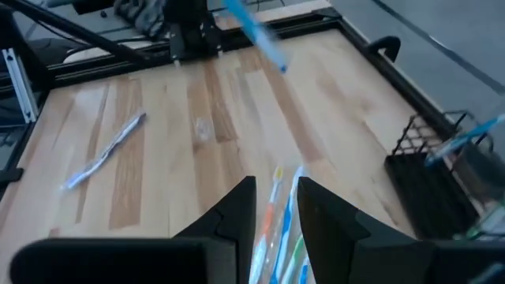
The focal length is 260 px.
pre-approach TCP alignment for the toothbrush at (260, 251): Left: 0.001 m, then down: 0.186 m
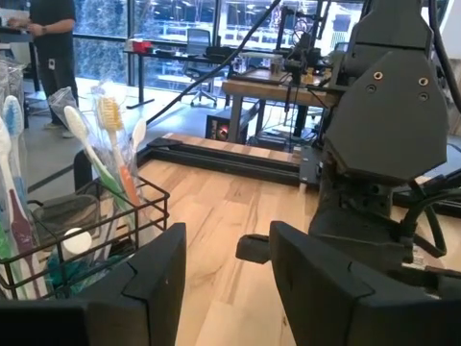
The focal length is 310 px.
pre-approach TCP alignment for the blue brush at (13, 114): Left: 0.155 m, then up: 0.019 m
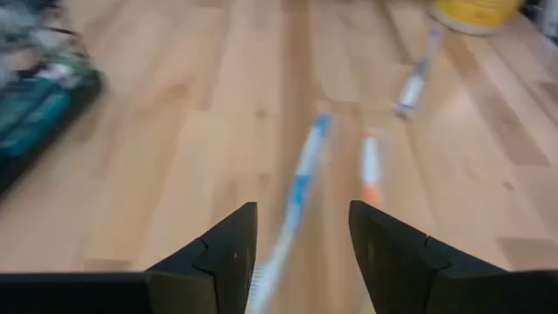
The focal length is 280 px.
pre-approach TCP alignment for the plastic-wrapped toothbrush at (268, 274): Left: 0.018 m, then down: 0.074 m
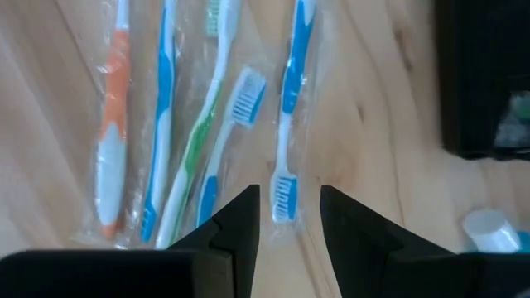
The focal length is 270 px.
pre-approach TCP alignment for the green-and-white toothbrush at (227, 16): Left: 0.031 m, then up: 0.072 m
